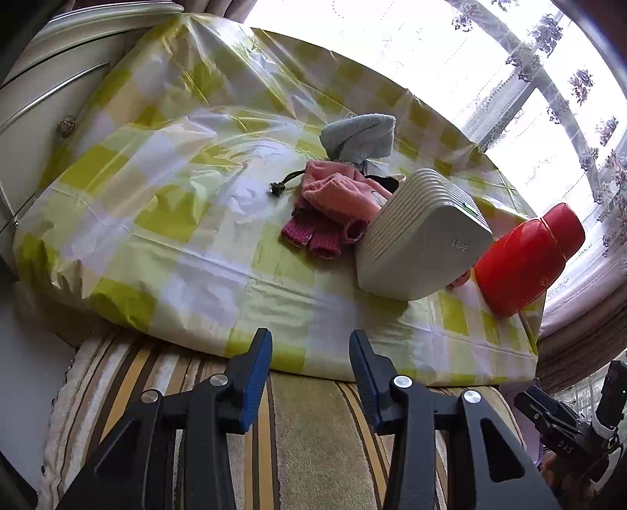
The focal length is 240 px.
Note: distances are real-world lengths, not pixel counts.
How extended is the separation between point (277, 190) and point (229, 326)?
0.528 ft

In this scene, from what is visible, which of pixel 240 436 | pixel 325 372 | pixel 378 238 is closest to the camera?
pixel 240 436

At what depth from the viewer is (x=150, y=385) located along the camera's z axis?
4.50 inches

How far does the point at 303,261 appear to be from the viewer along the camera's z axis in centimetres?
21.9

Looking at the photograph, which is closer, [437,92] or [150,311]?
[150,311]

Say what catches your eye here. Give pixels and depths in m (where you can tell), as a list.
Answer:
- white cabinet (47, 118)
- red flask (529, 259)
- pink cloth (341, 192): 0.219 m
- striped cushion (314, 432): 0.119 m
- pale blue cloth (359, 135): 0.278 m
- dark pink knitted glove (319, 235): 0.225 m

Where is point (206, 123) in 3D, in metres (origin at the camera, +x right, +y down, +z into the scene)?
(-0.139, -0.198, 0.262)

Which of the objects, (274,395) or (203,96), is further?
(203,96)

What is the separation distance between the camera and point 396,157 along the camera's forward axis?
49.9 centimetres

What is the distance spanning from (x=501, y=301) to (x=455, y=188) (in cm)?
28.3

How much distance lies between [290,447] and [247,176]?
0.852 ft

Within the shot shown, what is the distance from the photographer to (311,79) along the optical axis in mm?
421

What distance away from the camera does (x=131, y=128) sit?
0.18 m

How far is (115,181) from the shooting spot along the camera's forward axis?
15.4 cm

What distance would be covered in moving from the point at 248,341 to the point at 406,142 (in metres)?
0.59

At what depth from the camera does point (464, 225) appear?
0.15 m

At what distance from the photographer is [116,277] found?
13.5 cm

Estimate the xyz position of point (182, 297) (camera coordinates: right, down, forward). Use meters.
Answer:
(-0.090, 0.019, 0.154)
